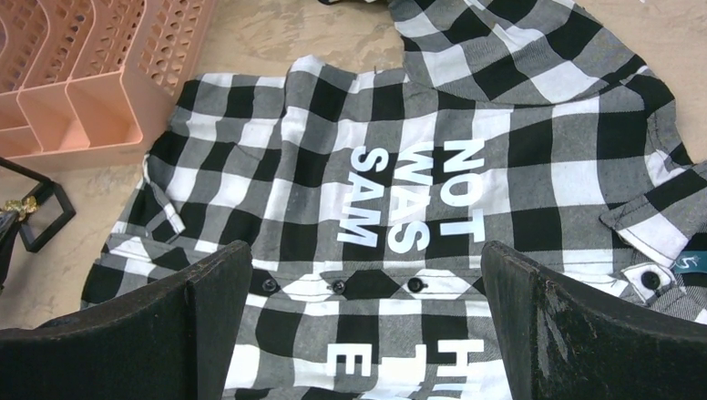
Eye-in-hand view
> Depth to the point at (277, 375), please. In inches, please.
Somewhere near 13.2 inches.
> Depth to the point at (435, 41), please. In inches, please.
Somewhere near 16.1 inches.
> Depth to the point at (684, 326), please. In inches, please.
Somewhere near 2.7 inches.
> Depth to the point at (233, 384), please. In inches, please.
Somewhere near 13.6 inches.
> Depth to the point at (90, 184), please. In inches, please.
Somewhere near 20.4 inches.
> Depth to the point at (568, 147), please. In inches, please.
Somewhere near 12.4 inches.
